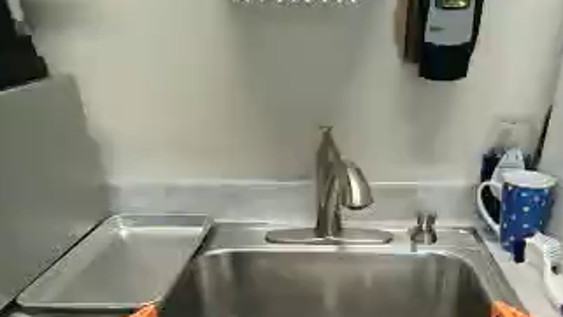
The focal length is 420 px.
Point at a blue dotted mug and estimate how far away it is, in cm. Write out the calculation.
Position in the image: (528, 190)
Edge pixels: (520, 240), (531, 171)
Size in pixels = √((531 - 520)² + (240 - 171)²) = 70 px
Actual size ≈ 13.0 cm
Depth = focal length × actual size / size in pixels = 420 × 13.0 / 70 = 78.0 cm
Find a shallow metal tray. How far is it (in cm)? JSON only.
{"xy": [123, 268], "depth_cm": 77.4}
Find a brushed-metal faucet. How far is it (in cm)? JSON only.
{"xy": [342, 184], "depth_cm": 62.9}
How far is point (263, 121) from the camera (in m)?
0.877
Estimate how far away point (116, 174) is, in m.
0.939
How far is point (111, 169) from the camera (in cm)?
93.6
